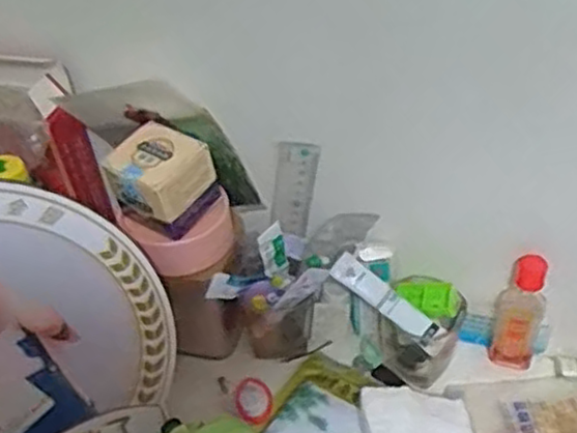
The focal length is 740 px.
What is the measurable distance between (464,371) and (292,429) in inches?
6.15

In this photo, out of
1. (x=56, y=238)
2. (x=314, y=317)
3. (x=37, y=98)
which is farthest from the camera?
(x=314, y=317)

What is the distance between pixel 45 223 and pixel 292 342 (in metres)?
0.238

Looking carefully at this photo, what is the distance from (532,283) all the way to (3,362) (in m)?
0.379

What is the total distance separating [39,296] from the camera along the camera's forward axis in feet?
1.663

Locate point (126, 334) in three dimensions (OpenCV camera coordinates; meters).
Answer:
(-0.111, 0.085, 0.531)

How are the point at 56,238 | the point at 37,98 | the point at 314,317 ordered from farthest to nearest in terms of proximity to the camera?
the point at 314,317 > the point at 37,98 > the point at 56,238

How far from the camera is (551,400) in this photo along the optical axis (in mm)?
574

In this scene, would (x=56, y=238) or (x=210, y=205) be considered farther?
(x=210, y=205)

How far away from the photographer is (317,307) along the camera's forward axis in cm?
61.8

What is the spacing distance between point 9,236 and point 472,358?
14.76 inches

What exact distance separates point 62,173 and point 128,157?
65mm

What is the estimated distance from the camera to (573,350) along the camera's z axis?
59.9 centimetres

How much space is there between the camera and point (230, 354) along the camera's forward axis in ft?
2.082

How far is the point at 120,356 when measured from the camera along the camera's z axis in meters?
0.534

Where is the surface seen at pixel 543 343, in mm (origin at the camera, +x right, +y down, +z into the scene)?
(221, 110, 608)

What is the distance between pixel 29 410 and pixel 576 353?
0.429 meters

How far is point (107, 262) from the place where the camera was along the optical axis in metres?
0.516

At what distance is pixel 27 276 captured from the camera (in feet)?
1.649

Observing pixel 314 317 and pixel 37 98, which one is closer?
pixel 37 98

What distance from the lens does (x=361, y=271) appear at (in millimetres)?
570

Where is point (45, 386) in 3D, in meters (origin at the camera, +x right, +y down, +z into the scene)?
(-0.166, 0.120, 0.524)
